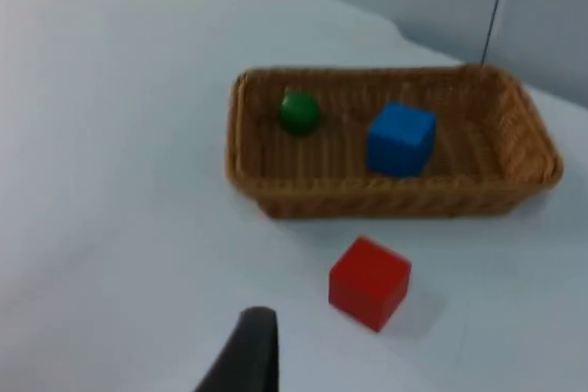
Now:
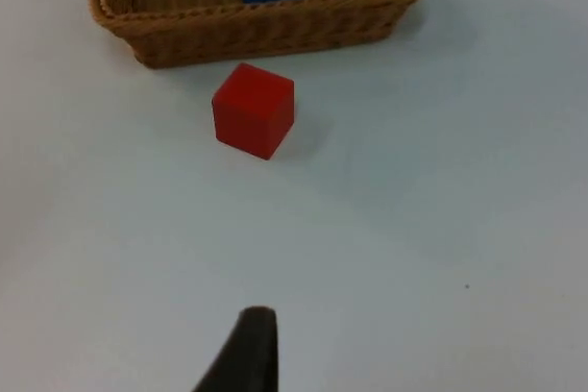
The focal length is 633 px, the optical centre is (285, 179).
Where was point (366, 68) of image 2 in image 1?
[483, 244]
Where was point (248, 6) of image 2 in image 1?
[373, 182]
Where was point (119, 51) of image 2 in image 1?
[245, 198]
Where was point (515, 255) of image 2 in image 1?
out of view
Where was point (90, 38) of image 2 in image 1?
[220, 181]
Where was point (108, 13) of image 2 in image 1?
[242, 175]
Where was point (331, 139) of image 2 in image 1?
[442, 320]
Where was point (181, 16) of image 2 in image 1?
[309, 184]
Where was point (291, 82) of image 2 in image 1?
[408, 264]
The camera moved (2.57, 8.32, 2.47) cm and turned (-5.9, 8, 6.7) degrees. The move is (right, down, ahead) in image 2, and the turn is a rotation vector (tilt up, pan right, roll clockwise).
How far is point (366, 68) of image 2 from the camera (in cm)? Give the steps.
Same point in image 1: (483, 244)
Lens distortion: small
Corrected for the turn = (483, 244) rotated by (5.9, -8, -6.7) degrees = (391, 160)
Disparity in y = 160 - 68 = 92 px
Pixels from centre = 160 - 179 = -19 px
Depth = (focal length · move down - pixels from centre · move ahead) / disparity = (633 · 8.32 - (-19) · 2.47) / 92 = (5266.56 - (-46.93)) / 92 = 5313.49 / 92 = 57.8 cm
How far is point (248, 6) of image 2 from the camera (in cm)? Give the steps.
Same point in image 1: (373, 182)
Lens distortion: small
Corrected for the turn = (373, 182) rotated by (5.9, -8, -6.7) degrees = (280, 112)
Disparity in y = 112 - 6 = 106 px
Pixels from centre = 112 - 179 = -67 px
Depth = (focal length · move down - pixels from centre · move ahead) / disparity = (633 · 8.32 - (-67) · 2.47) / 106 = (5266.56 - (-165.49)) / 106 = 5432.05 / 106 = 51.2 cm
